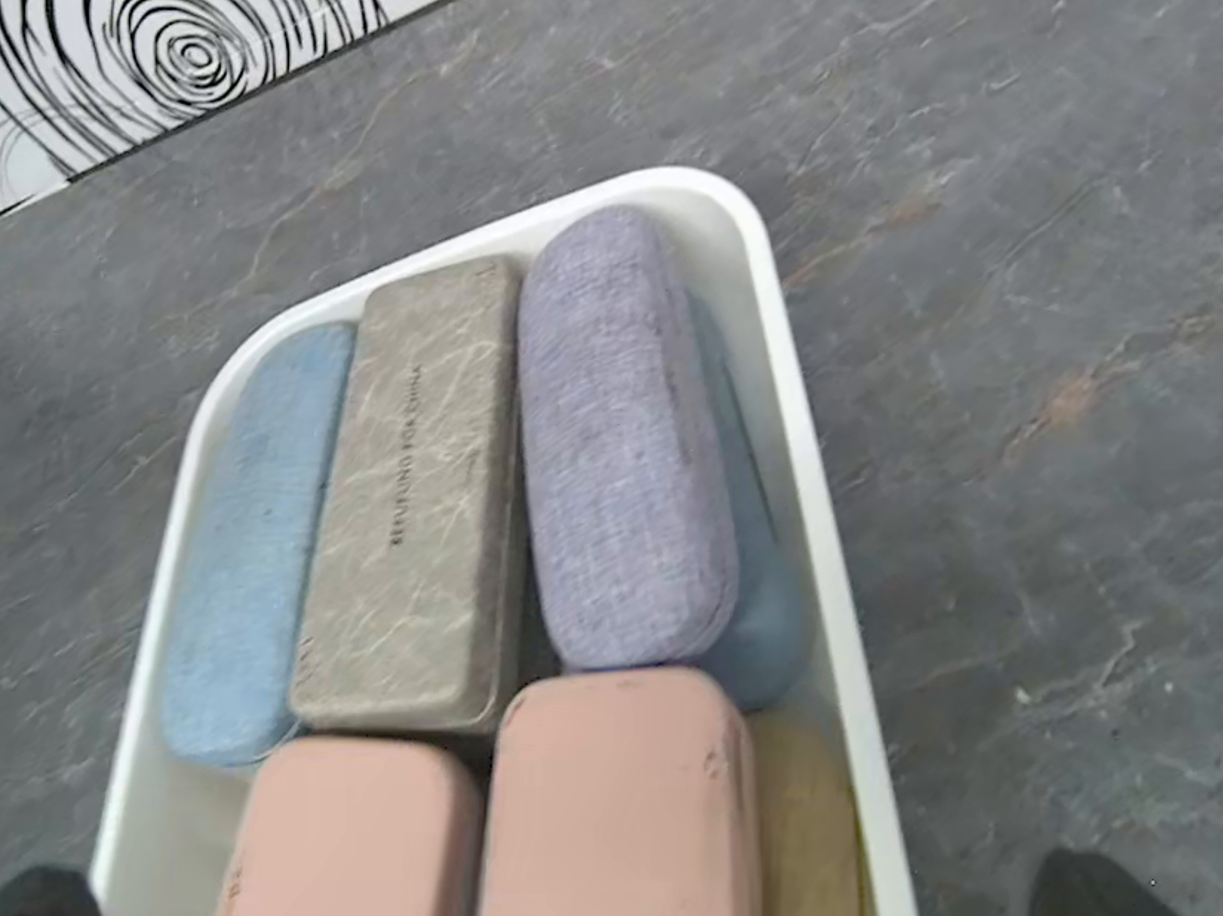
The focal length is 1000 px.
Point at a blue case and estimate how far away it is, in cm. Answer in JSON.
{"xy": [252, 535], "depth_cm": 35.4}
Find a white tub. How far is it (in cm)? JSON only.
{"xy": [172, 807], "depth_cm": 34.0}
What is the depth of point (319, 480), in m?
0.36
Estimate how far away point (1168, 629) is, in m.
0.28
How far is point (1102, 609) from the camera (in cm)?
29.5
